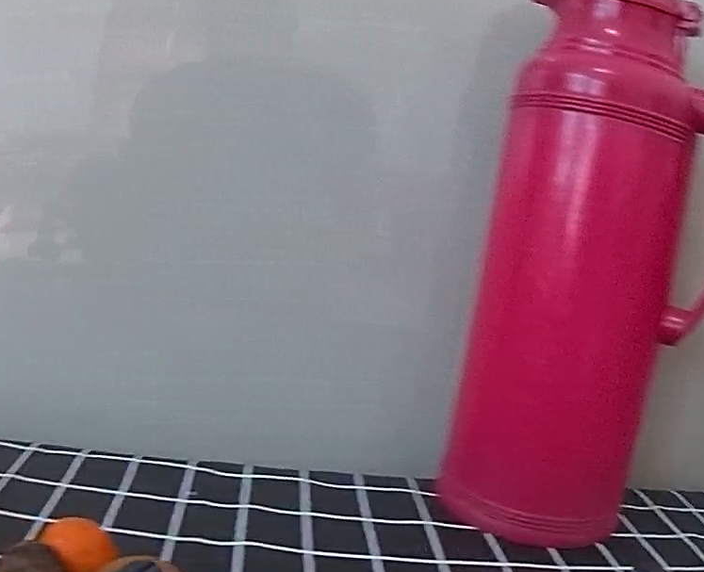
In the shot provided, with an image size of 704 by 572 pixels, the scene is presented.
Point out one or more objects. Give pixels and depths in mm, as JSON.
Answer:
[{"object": "tall pink thermos", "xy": [589, 290], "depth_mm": 403}, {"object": "orange", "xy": [80, 545], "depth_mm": 280}, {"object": "black checked cloth", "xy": [415, 563], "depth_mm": 368}]

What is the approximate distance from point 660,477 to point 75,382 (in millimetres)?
482

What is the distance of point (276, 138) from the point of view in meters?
0.482

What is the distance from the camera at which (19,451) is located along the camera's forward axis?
433 mm

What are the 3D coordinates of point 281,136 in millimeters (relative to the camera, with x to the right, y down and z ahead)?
(-49, -105, 482)

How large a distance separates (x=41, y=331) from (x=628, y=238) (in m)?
0.401

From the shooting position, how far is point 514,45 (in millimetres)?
492

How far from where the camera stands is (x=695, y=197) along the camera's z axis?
522 millimetres

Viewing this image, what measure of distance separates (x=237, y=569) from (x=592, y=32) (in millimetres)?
378

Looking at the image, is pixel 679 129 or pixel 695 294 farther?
pixel 695 294

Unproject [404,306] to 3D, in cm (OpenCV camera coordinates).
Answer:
(3.8, 1.5, 50.6)

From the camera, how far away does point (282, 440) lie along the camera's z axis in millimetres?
505

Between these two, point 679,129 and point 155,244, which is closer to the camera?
point 679,129

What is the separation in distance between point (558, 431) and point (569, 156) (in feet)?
0.549

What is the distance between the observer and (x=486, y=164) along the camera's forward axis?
50.0 centimetres

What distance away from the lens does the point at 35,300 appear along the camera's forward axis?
47.4 cm

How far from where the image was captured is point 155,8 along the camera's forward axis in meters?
0.460
